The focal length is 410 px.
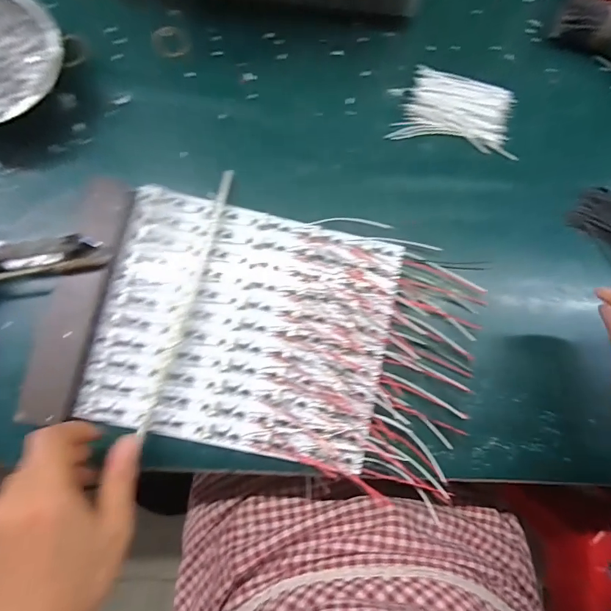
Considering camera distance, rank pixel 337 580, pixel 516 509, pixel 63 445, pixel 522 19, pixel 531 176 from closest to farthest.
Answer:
pixel 63 445 < pixel 337 580 < pixel 531 176 < pixel 522 19 < pixel 516 509

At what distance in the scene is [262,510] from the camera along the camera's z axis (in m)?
0.382

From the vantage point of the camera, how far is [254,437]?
0.322 metres

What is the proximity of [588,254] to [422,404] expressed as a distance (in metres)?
0.214

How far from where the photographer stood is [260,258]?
0.358m

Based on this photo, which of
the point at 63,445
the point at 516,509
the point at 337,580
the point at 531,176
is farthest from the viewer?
the point at 516,509

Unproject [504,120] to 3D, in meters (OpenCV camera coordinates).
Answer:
(0.190, -0.173, 0.393)

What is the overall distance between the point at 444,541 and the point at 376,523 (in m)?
0.067

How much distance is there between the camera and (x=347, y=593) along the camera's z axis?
11.84 inches

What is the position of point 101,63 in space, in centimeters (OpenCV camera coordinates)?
(-17.9, -21.2, 39.7)

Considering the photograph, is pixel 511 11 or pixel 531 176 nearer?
pixel 531 176

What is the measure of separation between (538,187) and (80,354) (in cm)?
42.5

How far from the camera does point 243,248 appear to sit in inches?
14.12

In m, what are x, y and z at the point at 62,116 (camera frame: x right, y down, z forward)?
(-0.205, -0.158, 0.380)

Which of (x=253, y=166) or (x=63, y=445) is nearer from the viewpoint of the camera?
(x=63, y=445)

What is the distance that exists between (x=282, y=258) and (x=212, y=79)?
0.597 feet

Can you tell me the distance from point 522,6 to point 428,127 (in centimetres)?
17.9

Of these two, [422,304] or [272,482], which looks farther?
[272,482]

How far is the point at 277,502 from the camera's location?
38.2 centimetres

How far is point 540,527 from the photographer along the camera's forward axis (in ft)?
1.906

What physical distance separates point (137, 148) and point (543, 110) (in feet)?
1.251

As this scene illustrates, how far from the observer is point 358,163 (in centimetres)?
39.5

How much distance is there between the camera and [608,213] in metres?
0.370
